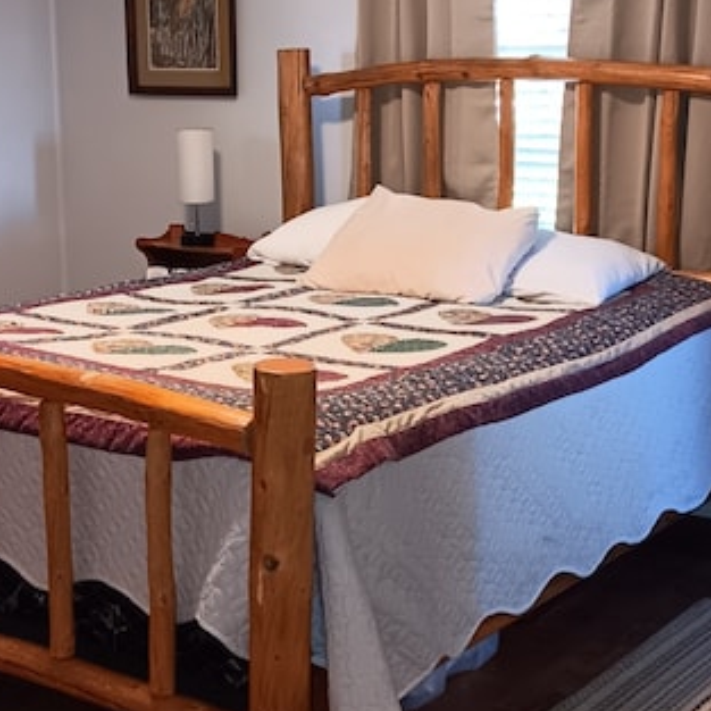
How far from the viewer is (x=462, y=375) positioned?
2.93m

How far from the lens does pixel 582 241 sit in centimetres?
397

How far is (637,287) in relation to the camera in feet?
12.8

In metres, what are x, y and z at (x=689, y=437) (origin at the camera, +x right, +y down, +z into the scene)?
(0.79, 0.19, 3.63)

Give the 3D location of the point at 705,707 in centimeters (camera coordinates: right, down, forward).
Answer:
(71, 72, 312)

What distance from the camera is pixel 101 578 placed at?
8.74 feet

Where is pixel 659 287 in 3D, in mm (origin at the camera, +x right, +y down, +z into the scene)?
(776, -174, 3897)

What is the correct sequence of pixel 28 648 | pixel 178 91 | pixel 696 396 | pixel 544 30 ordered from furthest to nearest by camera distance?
pixel 178 91 > pixel 544 30 > pixel 696 396 > pixel 28 648

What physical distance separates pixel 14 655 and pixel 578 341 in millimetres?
1363

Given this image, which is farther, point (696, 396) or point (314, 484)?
point (696, 396)

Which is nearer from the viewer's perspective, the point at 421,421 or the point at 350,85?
the point at 421,421

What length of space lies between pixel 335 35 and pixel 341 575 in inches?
110

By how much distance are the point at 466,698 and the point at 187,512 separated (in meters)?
0.92

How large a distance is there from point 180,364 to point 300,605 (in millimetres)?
829

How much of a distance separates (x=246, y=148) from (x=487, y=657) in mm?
2441

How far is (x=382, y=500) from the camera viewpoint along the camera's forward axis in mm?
2494

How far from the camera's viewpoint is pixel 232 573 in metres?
2.42

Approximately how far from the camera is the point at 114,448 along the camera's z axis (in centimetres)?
259

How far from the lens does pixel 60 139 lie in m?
5.59

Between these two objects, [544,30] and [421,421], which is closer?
[421,421]

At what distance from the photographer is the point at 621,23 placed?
13.7 ft

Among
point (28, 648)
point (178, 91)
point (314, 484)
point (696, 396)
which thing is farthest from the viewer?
point (178, 91)

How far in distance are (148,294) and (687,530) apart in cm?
160
